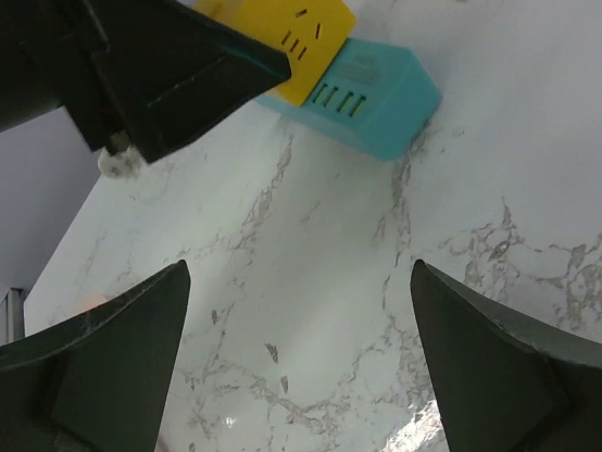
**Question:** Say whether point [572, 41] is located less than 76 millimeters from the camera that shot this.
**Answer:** No.

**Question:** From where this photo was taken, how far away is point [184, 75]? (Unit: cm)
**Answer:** 16.6 centimeters.

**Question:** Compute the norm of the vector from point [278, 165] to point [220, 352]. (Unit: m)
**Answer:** 0.132 meters.

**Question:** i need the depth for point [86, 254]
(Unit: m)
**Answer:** 0.466 meters.

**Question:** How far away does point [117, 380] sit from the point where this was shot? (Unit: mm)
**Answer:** 94 millimeters.

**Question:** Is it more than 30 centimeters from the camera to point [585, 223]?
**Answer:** No.

